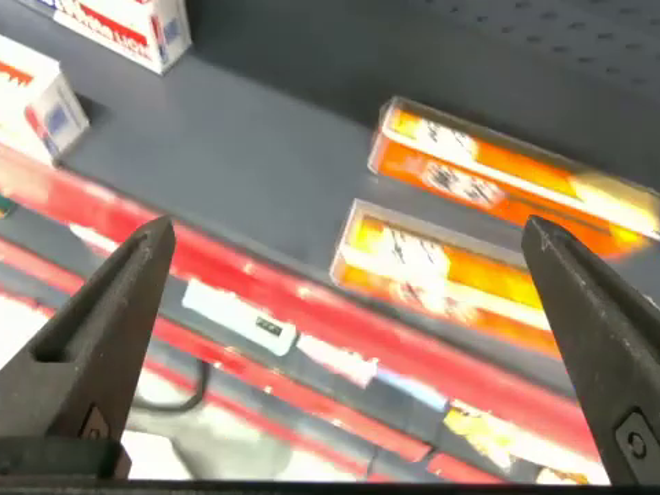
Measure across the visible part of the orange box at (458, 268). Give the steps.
Actual span ~ 5.2 cm
Edge pixels: (442, 317), (469, 236)
Span in the image = sqrt((469 - 442)**2 + (317 - 236)**2) = 85 px
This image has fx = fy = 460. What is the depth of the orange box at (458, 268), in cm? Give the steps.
Depth = focal length * actual span / span in the image = 460 * 5.2 / 85 = 28.1 cm
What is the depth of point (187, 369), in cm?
102.3
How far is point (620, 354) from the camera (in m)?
0.086
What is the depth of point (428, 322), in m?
0.288
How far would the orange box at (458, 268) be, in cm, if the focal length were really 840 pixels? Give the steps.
Depth = focal length * actual span / span in the image = 840 * 5.2 / 85 = 51.4 cm
